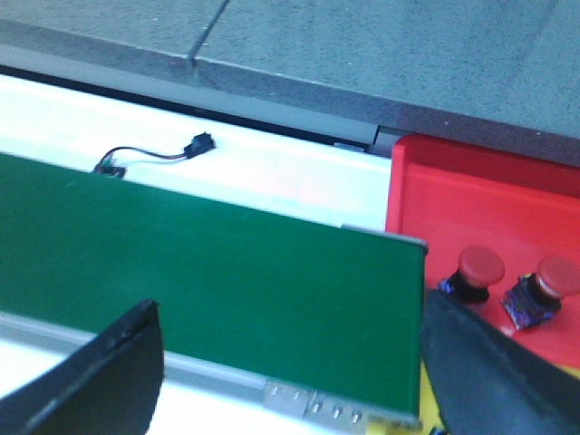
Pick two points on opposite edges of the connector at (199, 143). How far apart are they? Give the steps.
True size ≈ 3.6 cm
Edges: (184, 150), (212, 139)
Size in pixels = √((212 - 184)² + (150 - 139)²) = 30 px
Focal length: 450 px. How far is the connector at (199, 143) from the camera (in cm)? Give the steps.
Depth = focal length × true size / size in pixels = 450 × 3.6 / 30 = 54.0 cm
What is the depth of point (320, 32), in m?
0.548
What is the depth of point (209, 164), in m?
0.535
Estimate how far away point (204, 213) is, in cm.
40.2
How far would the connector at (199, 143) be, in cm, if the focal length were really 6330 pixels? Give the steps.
Depth = focal length × true size / size in pixels = 6330 × 3.6 / 30 = 759.6 cm
